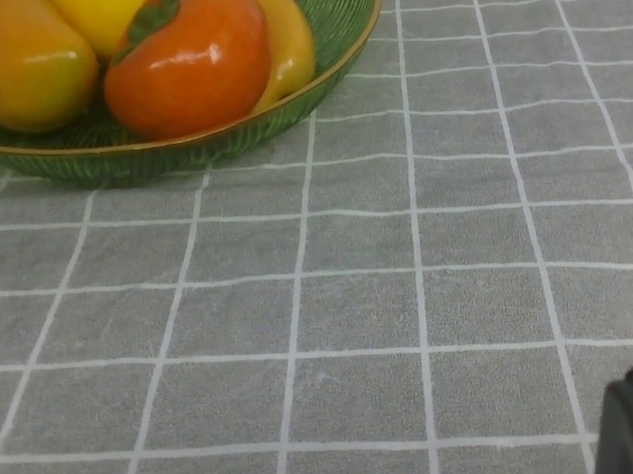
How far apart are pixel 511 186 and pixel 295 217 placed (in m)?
0.097

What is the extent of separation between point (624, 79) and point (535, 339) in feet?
0.618

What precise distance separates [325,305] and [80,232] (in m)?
0.120

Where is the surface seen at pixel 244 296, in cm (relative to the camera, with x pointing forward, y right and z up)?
(30.6, -2.8, -2.3)

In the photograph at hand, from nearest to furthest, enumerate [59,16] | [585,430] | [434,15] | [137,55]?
[585,430]
[137,55]
[59,16]
[434,15]

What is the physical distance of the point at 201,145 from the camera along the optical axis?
0.339 m

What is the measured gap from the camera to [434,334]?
0.925ft

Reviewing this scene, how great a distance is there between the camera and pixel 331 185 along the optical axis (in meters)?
0.355

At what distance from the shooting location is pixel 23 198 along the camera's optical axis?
0.369 metres

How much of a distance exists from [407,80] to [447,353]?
0.191 m

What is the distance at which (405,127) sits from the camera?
384 mm

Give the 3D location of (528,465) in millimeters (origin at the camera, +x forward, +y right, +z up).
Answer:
(238, 66, -71)

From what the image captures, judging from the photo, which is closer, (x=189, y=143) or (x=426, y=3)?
(x=189, y=143)

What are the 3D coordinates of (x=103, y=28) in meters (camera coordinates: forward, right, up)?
(0.368, -0.098, 0.096)

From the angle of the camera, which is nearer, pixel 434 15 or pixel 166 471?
pixel 166 471

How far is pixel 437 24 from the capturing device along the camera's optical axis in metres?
0.463

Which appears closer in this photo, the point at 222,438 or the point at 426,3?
the point at 222,438

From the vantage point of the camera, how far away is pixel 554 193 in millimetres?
335

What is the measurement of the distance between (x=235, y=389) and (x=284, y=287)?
50mm

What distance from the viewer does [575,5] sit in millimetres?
464

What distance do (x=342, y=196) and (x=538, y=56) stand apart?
6.17 inches

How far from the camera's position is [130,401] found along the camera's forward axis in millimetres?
274

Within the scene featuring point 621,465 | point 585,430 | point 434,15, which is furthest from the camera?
point 434,15
